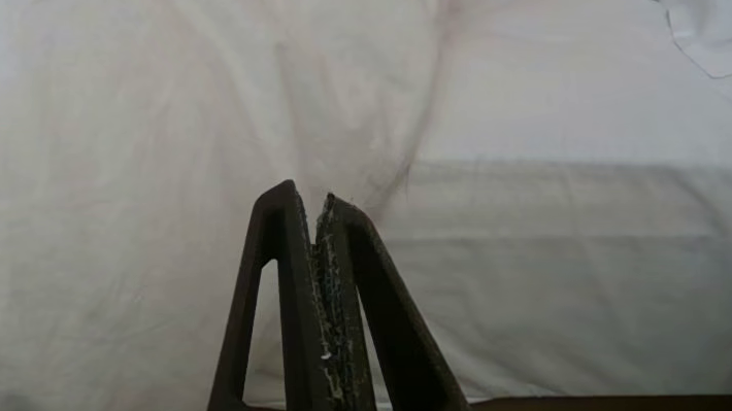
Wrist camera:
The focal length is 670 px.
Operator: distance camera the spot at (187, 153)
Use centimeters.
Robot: 34.5 centimeters
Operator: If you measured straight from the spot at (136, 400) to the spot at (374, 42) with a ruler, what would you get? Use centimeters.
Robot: 27.7 centimeters
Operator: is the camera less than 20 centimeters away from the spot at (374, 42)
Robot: no
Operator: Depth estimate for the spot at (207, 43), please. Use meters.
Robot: 0.378 meters
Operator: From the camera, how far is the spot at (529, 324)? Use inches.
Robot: 21.3 inches
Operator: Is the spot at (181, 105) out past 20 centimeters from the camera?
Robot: yes
